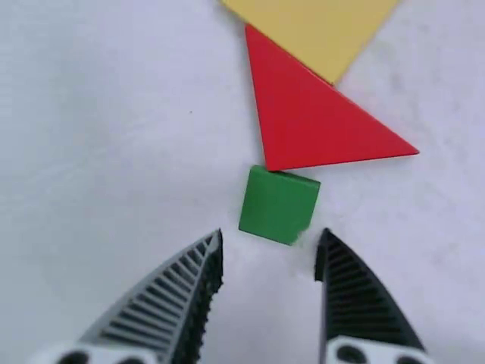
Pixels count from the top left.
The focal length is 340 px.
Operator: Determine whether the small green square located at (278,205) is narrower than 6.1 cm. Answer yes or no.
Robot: yes
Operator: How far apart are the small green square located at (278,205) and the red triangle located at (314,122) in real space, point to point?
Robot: 4.2 cm
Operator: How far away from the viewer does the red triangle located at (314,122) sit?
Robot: 15.2 cm
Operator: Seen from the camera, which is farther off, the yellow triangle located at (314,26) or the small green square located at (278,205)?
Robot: the small green square
